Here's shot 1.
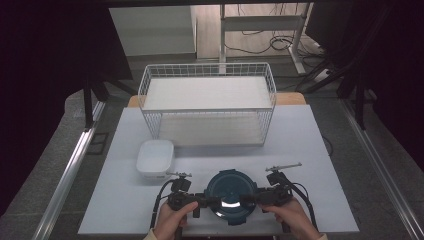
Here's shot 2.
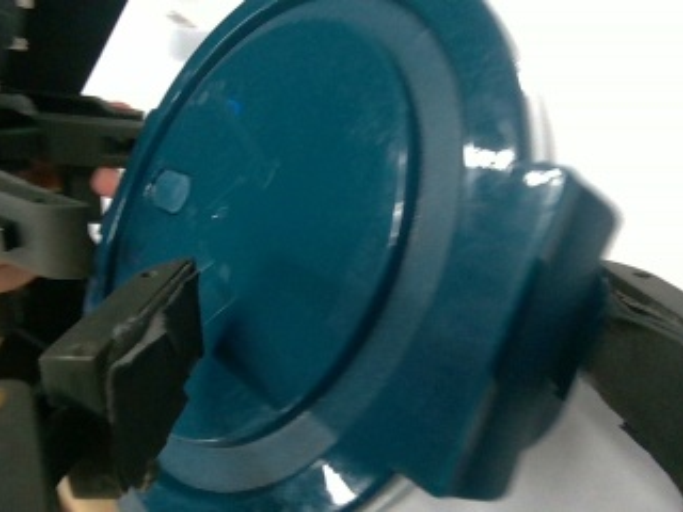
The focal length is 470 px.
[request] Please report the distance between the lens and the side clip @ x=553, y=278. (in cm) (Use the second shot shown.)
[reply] About 7.6 cm.
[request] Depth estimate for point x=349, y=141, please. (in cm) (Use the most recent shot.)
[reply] About 10.4 cm.
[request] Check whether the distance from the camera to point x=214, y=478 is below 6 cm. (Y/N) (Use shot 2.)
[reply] N.
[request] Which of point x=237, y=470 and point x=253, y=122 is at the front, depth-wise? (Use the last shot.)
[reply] Point x=237, y=470.
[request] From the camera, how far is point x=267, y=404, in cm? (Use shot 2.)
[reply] About 10.0 cm.
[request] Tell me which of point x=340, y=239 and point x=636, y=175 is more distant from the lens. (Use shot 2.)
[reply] Point x=636, y=175.
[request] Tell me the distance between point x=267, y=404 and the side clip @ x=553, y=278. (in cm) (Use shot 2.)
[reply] About 6.3 cm.
